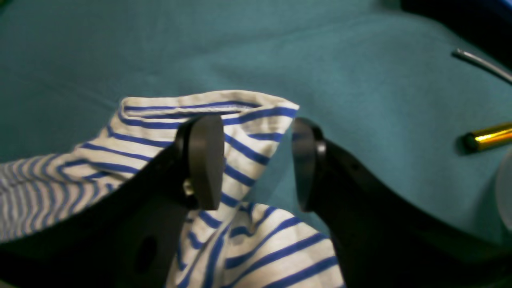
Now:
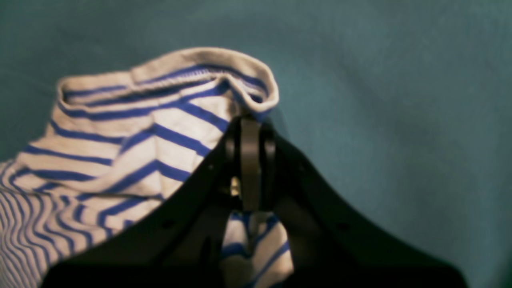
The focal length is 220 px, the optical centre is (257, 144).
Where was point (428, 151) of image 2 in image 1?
[372, 164]
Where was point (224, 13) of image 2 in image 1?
[247, 65]
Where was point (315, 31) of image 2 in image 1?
[306, 84]
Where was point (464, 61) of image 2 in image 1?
[393, 111]
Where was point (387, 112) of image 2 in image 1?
[348, 138]
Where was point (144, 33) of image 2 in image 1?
[188, 71]
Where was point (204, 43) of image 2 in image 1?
[232, 83]
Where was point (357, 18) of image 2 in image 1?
[332, 79]
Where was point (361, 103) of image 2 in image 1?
[332, 131]
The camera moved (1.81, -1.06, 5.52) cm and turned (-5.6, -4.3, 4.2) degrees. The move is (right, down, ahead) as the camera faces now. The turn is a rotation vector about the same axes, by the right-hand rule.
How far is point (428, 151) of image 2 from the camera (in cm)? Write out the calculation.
Match in image 1: (372, 164)
Lens distortion: small
Corrected for the turn = (372, 164) rotated by (5.6, 4.3, -4.2) degrees = (394, 133)
Disparity in x = 394 - 428 = -34 px
Pixels from centre = 394 - 257 = 137 px
Depth = (focal length * move right - pixels from centre * move ahead) / disparity = (220 * 1.81 - 137 * 5.52) / (-34) = (398.2 - 756.24) / (-34) = -358.04 / (-34) = 10.5 cm
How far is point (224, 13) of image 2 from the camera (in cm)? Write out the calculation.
Match in image 1: (247, 65)
Lens distortion: small
Corrected for the turn = (247, 65) rotated by (5.6, 4.3, -4.2) degrees = (257, 40)
Disparity in x = 257 - 224 = 33 px
Pixels from centre = 257 - 257 = 0 px
Depth = (focal length * move right - pixels from centre * move ahead) / disparity = (220 * 1.81 - 0 * 5.52) / 33 = (398.2 - 0) / 33 = 398.2 / 33 = 12.1 cm
